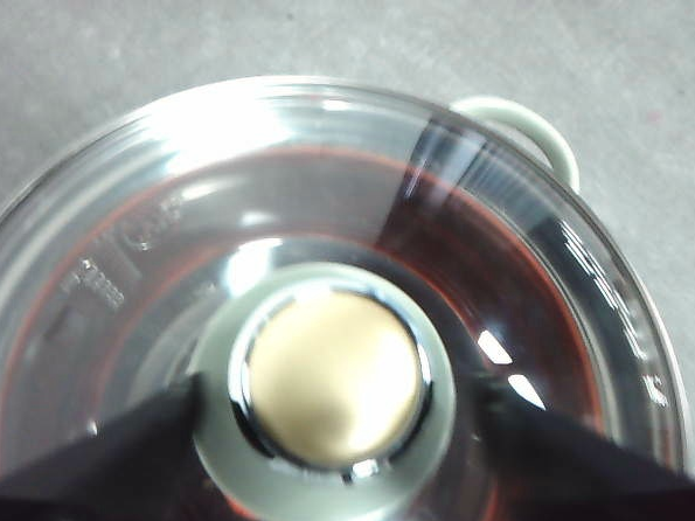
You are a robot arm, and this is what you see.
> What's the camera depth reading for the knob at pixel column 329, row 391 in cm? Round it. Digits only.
12
